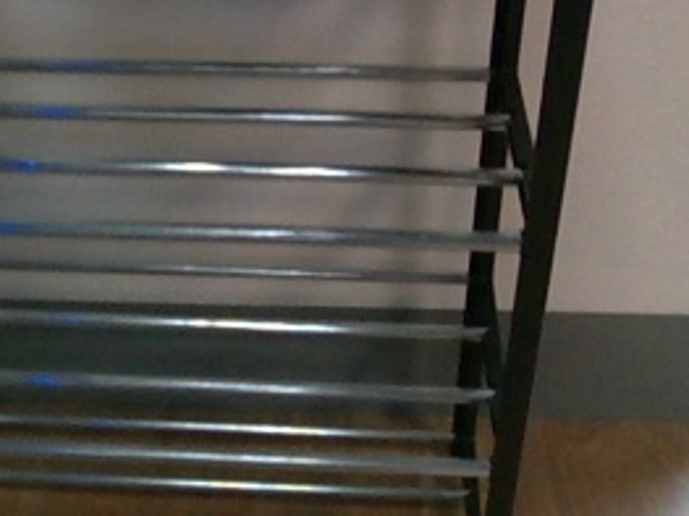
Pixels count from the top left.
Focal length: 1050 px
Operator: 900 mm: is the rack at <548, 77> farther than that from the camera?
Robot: No
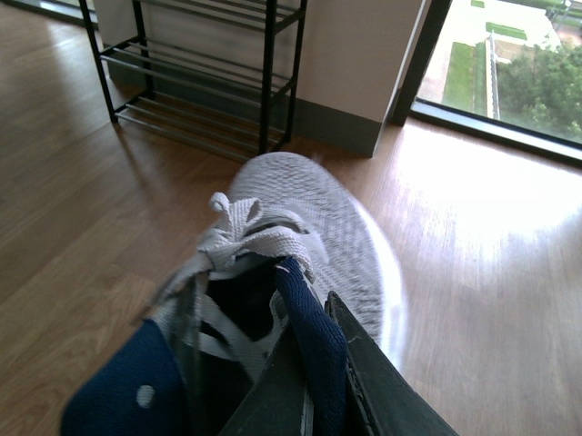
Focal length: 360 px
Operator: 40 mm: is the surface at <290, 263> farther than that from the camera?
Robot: Yes
